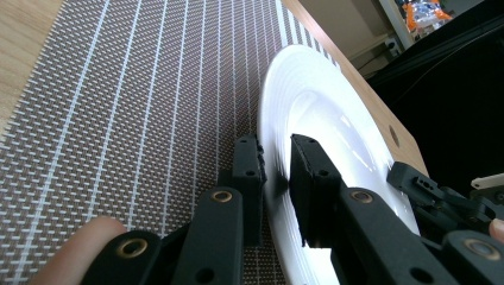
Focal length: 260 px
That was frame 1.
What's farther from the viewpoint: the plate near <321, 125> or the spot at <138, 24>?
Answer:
That would be the plate near <321, 125>.
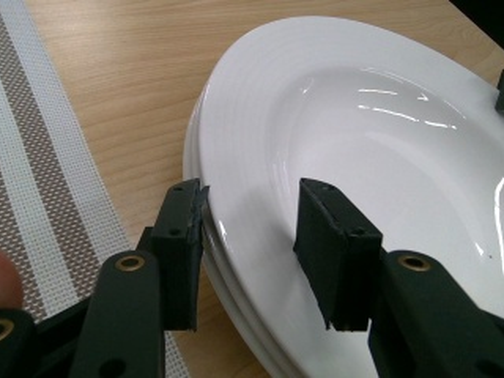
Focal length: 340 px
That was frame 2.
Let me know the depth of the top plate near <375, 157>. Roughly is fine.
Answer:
The depth is 19 cm.
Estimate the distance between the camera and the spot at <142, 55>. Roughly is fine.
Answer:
Maybe 20 cm.
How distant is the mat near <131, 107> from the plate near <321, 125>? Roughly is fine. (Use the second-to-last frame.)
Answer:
That's roughly 15 cm.
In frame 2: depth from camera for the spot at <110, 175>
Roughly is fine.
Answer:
It's roughly 15 cm from the lens.
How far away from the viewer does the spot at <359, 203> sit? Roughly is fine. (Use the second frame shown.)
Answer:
Looks like 18 cm.
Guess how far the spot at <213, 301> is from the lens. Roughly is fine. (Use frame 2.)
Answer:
Its depth is about 14 cm.
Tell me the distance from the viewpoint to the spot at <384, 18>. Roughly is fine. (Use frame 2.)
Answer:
35 cm.
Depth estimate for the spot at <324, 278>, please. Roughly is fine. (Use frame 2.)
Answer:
The depth is 8 cm.
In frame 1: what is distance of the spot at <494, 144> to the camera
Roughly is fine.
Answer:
About 126 cm from the camera.
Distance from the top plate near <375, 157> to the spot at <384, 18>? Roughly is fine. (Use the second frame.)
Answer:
It's about 23 cm.
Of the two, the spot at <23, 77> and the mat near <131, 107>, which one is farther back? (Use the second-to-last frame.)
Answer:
The mat near <131, 107> is more distant.
